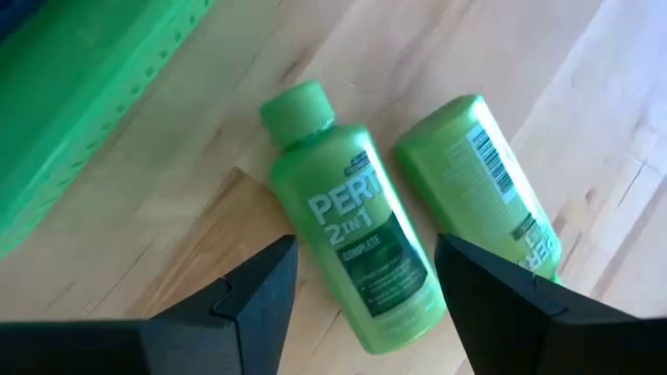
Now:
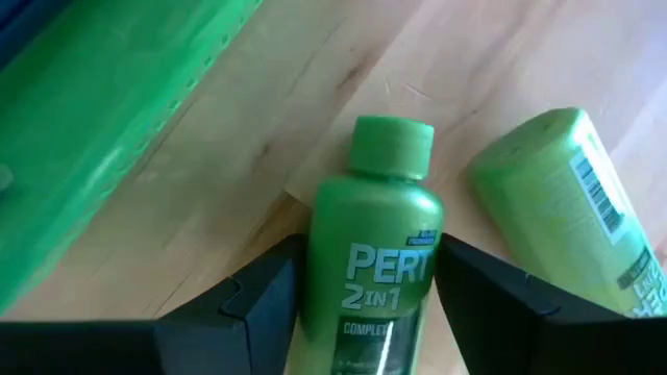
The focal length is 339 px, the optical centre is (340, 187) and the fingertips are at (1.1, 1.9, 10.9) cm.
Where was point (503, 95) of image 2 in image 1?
[423, 85]
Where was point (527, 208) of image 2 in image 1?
[437, 176]
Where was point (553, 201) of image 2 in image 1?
[455, 168]
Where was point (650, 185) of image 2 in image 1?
[547, 164]
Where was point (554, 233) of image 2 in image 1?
[458, 196]
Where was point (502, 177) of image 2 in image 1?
[413, 149]
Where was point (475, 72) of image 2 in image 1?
[398, 65]
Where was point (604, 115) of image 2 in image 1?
[502, 107]
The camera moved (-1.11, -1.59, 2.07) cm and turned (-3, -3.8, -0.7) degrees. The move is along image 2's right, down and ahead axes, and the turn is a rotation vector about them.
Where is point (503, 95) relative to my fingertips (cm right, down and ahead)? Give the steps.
Same point in image 1: (423, 85)
Lens distortion: small
With the camera's turn undone = (423, 85) rotated by (3, 3.8, 0.7) degrees = (450, 64)
Parallax in x = 450 - 503 = -53 px
Pixels from centre = 450 - 340 = 110 px
Depth = (focal length * move right - pixels from centre * move ahead) / parallax = (339 * (-1.11) - 110 * 2.07) / (-53) = (-376.29 - 227.7) / (-53) = -603.99 / (-53) = 11.4 cm
Right of the camera = (x - centre x) * depth / focal length = (503 - 340) * 11.4 / 339 = 5.5 cm
Down from the camera = (y - centre y) * depth / focal length = (95 - 187) * 11.4 / 339 = -3.1 cm
From the fingertips = (right, down, depth) - fingertips = (5.5, -3.1, 11.4) - (1.1, 1.9, 10.9) = (4.4, -5.0, 0.5) cm
Is that point where the fingertips would close? no
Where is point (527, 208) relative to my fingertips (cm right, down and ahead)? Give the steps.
Same point in image 1: (437, 176)
Lens distortion: small
With the camera's turn undone = (437, 176) rotated by (3, 3.8, 0.7) degrees = (462, 159)
Parallax in x = 462 - 527 = -65 px
Pixels from centre = 462 - 340 = 122 px
Depth = (focal length * move right - pixels from centre * move ahead) / parallax = (339 * (-1.11) - 122 * 2.07) / (-65) = (-376.29 - 252.54) / (-65) = -628.83 / (-65) = 9.7 cm
Right of the camera = (x - centre x) * depth / focal length = (527 - 340) * 9.7 / 339 = 5.4 cm
Down from the camera = (y - centre y) * depth / focal length = (208 - 187) * 9.7 / 339 = 0.6 cm
From the fingertips = (right, down, depth) - fingertips = (5.4, 0.6, 9.7) - (1.1, 1.9, 10.9) = (4.3, -1.3, -1.2) cm
Is that point where the fingertips would close? maybe
